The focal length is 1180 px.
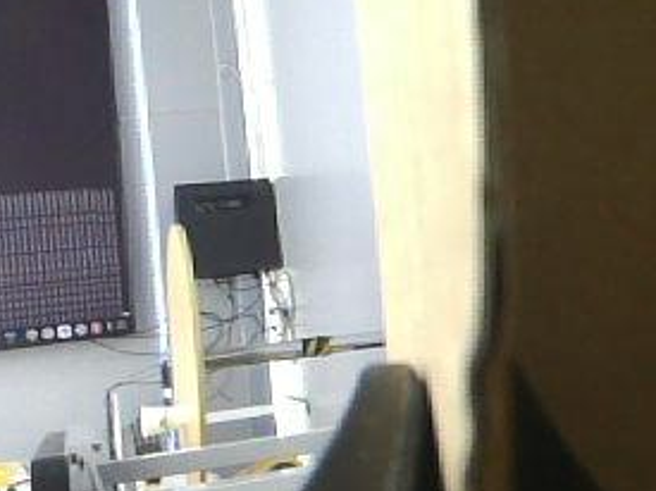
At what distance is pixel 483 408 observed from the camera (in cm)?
9.4

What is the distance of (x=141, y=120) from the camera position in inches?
150.71

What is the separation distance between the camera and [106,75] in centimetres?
378.9

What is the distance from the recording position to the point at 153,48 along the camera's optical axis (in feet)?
12.602

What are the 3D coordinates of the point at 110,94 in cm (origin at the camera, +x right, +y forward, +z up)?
(-68.4, 378.9, 48.3)

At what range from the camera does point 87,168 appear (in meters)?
3.773

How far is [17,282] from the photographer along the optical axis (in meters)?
3.729

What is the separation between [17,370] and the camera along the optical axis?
12.289 ft

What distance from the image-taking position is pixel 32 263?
12.263 feet

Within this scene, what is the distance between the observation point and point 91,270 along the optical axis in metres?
3.772
